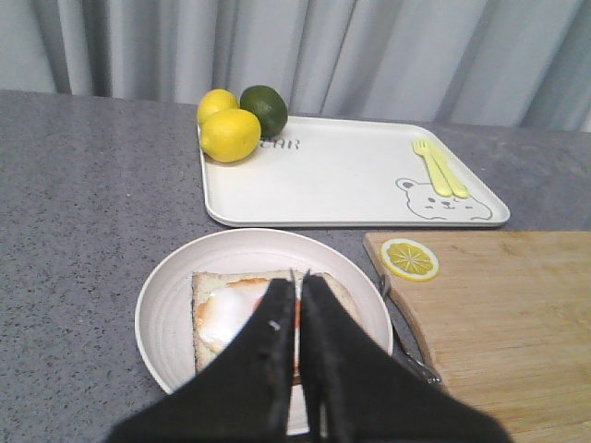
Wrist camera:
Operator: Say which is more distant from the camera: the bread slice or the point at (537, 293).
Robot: The point at (537, 293)
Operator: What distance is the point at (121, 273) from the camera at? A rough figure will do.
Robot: ~40 cm
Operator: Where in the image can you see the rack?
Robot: The camera can't see the rack from here.
